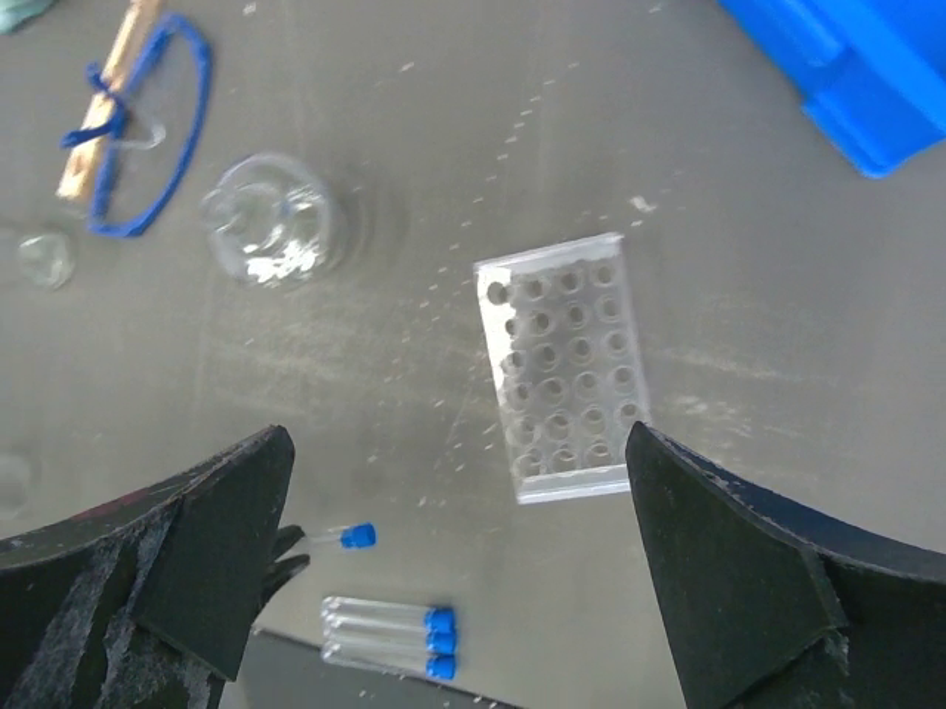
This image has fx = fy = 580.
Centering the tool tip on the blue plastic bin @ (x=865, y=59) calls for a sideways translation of 16.0 centimetres right.
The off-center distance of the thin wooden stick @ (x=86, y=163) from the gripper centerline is 25.5 centimetres left.
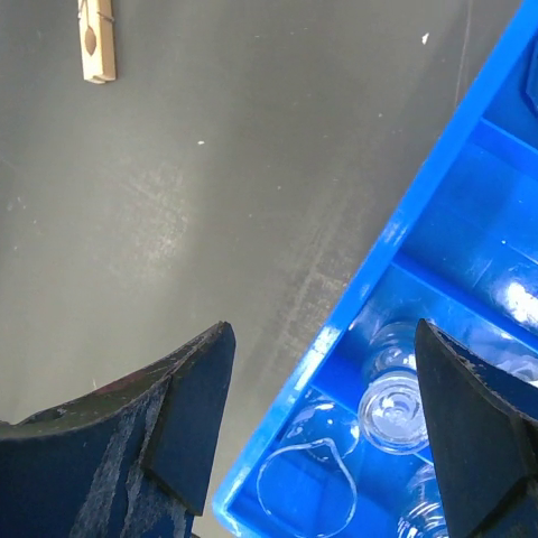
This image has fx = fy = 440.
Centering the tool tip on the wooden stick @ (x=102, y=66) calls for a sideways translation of 15.2 centimetres left.
